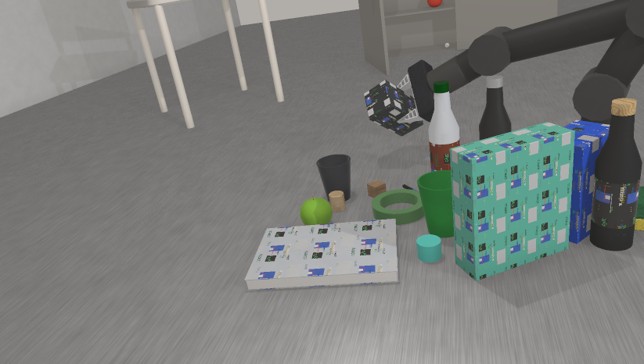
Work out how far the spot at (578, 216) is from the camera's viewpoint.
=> 0.777 metres
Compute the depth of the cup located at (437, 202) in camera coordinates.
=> 0.839 metres
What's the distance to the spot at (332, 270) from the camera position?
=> 0.797 metres
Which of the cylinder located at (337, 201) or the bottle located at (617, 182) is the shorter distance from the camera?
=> The bottle
